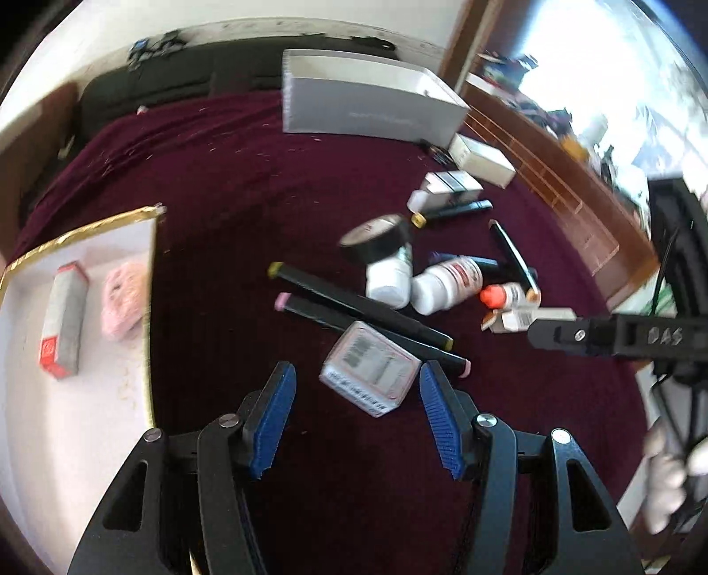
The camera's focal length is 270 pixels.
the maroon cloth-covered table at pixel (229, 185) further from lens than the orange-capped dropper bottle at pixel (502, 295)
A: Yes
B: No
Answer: A
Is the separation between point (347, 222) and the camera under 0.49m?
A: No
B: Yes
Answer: B
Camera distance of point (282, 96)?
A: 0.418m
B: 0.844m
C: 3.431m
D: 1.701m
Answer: A
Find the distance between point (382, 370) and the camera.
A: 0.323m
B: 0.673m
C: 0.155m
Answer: C
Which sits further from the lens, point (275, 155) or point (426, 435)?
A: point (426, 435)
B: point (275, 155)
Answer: B
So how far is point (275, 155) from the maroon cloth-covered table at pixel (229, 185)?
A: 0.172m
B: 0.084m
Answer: B
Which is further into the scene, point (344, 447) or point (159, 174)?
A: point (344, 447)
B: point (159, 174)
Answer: B
